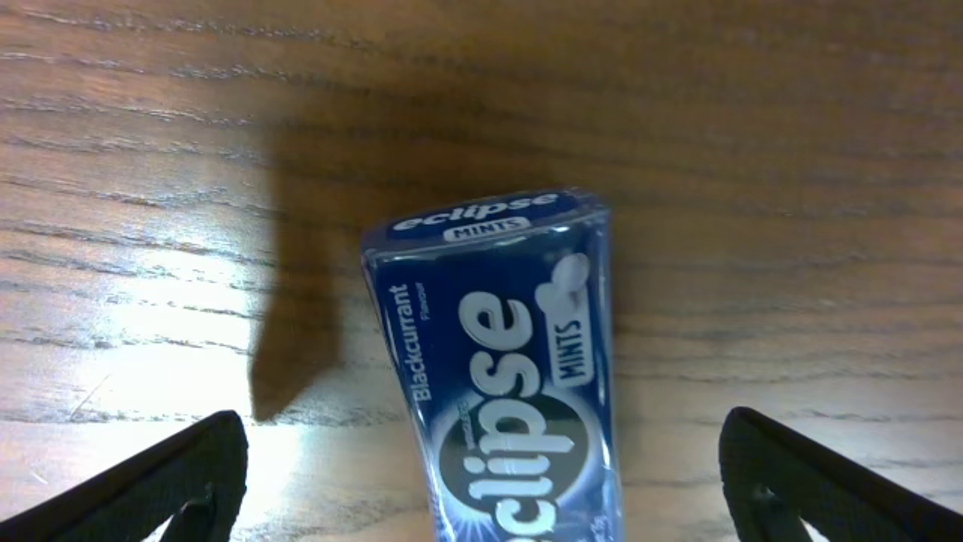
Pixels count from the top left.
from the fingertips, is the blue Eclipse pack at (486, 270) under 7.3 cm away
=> yep
